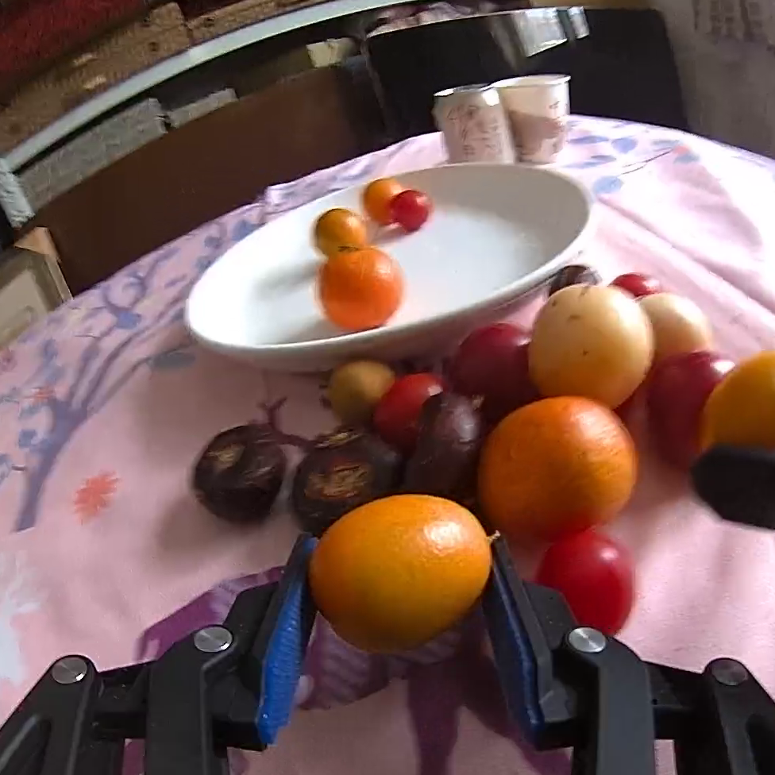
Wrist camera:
More than 2 inches wide: is that true of the oval orange fruit?

no

Depth of the oval orange fruit from the viewer?

That's 3.7 inches.

